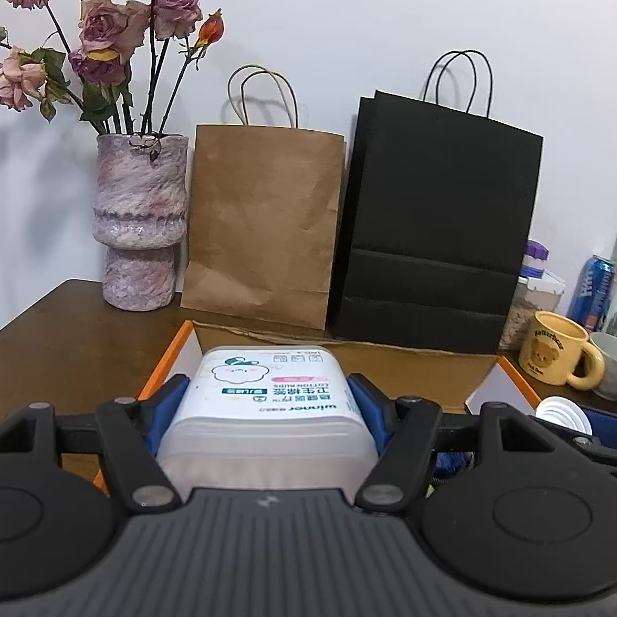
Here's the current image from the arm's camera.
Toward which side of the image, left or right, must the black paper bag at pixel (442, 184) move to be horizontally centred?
Left

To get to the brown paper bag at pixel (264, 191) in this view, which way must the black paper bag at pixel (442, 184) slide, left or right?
Left

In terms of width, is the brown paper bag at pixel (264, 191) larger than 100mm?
Yes

